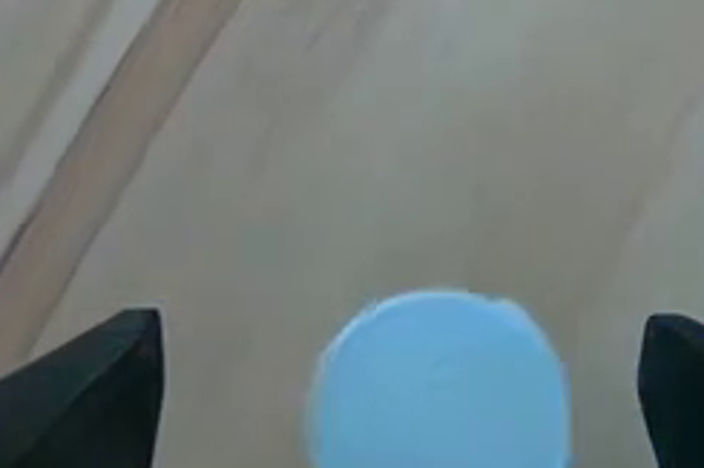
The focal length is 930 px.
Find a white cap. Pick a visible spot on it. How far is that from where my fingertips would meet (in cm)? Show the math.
Where the fingertips would meet: pixel (422, 359), depth ≈ 11.0 cm
White cap: pixel (441, 417), depth ≈ 9.1 cm
Forward = object depth - fingertip depth = 9.1 - 11.0 = -1.9 cm
Right of the fingertips ≈ 0.0 cm
Down from the fingertips ≈ 0.3 cm
Total distance = √(forward² + right² + down²) = √((-1.9)² + 0.0² + 0.3²) = 1.9 cm
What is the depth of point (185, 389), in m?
0.157
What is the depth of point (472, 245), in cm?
15.9
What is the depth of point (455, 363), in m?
0.092
